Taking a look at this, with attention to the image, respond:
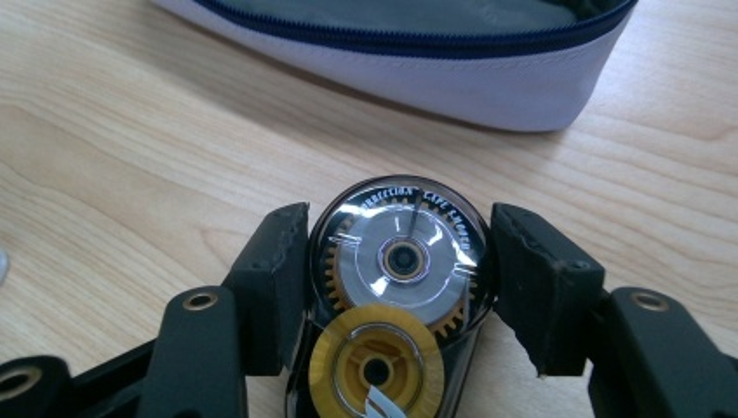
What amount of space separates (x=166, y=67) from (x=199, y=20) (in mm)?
25

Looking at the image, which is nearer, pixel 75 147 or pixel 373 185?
pixel 373 185

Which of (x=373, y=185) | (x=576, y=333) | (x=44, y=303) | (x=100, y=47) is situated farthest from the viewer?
(x=100, y=47)

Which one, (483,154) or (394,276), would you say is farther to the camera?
(483,154)

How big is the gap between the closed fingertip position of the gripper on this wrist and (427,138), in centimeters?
4.6

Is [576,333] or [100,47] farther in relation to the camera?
[100,47]

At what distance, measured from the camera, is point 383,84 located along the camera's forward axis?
135 mm

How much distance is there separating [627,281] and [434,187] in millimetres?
72

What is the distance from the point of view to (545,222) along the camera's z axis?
0.085 meters

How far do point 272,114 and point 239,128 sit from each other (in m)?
0.014

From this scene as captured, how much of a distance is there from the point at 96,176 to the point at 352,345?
0.120 meters

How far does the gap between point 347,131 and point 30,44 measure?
157mm

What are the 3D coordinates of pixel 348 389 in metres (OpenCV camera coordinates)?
(-0.004, 0.034, 0.072)

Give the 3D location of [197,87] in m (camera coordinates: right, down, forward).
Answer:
(-0.071, -0.050, 0.158)

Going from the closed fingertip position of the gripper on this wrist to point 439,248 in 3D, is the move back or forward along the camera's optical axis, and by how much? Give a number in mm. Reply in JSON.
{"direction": "back", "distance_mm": 28}

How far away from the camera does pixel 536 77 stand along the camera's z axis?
116 millimetres

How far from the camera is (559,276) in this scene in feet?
0.214

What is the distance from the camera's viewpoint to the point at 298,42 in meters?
0.136

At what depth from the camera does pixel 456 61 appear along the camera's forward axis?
116mm

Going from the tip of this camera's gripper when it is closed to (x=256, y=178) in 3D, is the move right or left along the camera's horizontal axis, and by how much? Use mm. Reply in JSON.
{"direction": "left", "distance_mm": 48}

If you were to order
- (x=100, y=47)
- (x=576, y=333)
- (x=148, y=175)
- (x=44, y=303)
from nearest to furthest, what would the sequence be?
(x=576, y=333) < (x=44, y=303) < (x=148, y=175) < (x=100, y=47)

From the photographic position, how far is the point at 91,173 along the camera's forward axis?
0.136m

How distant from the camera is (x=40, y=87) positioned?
15.9 centimetres

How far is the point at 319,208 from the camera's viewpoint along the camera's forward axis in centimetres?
12.8

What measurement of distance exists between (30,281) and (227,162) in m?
0.069

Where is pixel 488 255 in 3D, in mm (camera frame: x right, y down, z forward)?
(27, 11, 86)

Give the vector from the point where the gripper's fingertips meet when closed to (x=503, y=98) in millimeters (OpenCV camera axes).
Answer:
(35, -42, 10)
